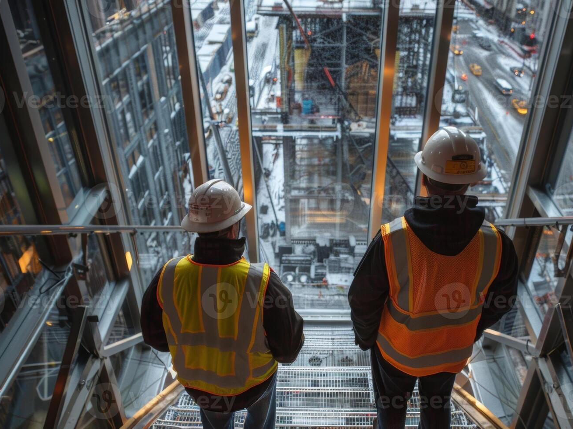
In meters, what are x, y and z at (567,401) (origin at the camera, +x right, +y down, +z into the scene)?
(1.59, 1.06, 2.60)

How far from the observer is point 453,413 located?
3242mm

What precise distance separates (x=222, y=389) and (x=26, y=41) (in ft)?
7.26

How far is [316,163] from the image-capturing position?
4.37 meters

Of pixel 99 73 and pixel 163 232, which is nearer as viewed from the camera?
pixel 99 73

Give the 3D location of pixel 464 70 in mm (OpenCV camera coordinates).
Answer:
(1446, -1167, 3763)

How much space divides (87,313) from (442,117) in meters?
3.06

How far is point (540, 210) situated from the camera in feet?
11.2

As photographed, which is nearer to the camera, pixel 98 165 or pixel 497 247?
pixel 497 247

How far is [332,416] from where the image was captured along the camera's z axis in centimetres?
314

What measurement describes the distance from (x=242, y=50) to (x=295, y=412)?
2668 millimetres

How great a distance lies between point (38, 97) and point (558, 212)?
3448mm

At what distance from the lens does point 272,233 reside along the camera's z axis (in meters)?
4.71

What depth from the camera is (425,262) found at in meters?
2.00

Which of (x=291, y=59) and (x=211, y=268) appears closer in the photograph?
(x=211, y=268)

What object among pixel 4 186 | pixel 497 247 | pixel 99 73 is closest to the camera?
pixel 497 247

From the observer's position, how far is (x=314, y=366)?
418 centimetres

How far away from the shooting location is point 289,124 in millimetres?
4165

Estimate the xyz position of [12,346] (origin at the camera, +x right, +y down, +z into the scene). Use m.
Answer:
(-1.33, 0.64, 2.38)

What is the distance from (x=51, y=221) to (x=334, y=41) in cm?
247

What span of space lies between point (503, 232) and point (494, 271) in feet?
0.59

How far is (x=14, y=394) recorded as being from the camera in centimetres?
248

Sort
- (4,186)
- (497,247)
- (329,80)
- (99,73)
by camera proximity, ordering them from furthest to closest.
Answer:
1. (329,80)
2. (99,73)
3. (4,186)
4. (497,247)
